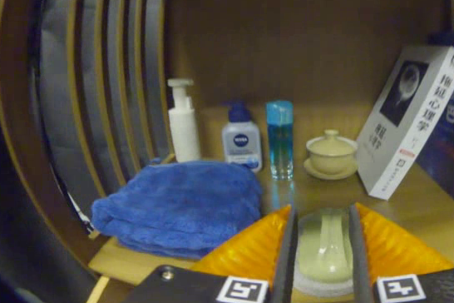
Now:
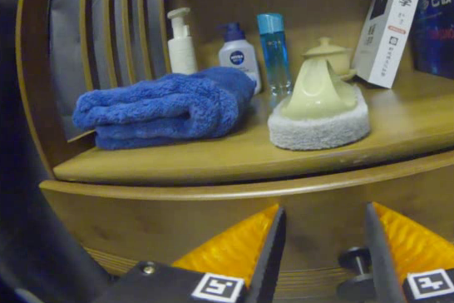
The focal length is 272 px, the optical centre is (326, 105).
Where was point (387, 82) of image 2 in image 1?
[385, 195]
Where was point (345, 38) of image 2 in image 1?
[350, 121]
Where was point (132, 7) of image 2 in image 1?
[129, 73]
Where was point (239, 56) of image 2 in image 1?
[243, 138]
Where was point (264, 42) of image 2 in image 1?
[272, 132]
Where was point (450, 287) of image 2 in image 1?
on the gripper
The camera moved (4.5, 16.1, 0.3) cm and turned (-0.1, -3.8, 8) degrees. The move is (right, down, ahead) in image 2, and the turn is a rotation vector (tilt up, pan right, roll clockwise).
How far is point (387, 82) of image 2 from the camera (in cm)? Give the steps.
In image 1: (385, 195)
Lens distortion: too large to triangulate
Depth by eye ~ 34.1 cm
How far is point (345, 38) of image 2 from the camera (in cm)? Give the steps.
In image 1: (350, 121)
Lens distortion: too large to triangulate
Depth by eye ~ 49.4 cm
